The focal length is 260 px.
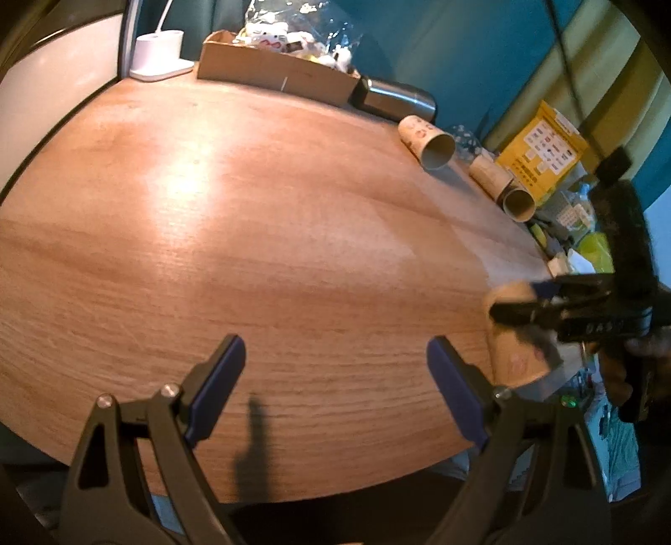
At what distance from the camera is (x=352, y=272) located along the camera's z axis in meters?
0.18

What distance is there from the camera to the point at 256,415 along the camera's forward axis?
114 mm

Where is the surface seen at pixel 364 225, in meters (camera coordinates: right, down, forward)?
(0.027, -0.039, 0.215)

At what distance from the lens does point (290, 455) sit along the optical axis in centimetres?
10.8

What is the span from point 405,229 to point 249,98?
25.6cm

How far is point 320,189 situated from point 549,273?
47.5cm

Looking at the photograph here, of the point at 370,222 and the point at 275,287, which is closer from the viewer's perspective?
the point at 275,287

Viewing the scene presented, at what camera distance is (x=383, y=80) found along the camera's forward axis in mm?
356

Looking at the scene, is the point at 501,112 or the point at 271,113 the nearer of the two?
the point at 271,113

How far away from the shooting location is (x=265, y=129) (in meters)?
0.24

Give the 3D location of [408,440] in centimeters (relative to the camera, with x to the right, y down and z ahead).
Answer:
(4.8, 10.8, 13.4)

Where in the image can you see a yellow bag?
[545,151]

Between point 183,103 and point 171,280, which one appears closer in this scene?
point 171,280

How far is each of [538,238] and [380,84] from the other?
1.480ft

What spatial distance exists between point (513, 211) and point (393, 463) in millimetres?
509

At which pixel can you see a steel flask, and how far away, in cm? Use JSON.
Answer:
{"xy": [396, 100], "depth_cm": 37.2}

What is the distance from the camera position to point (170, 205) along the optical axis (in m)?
0.15

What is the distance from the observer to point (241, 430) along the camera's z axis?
0.11m

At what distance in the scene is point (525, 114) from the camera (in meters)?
0.39
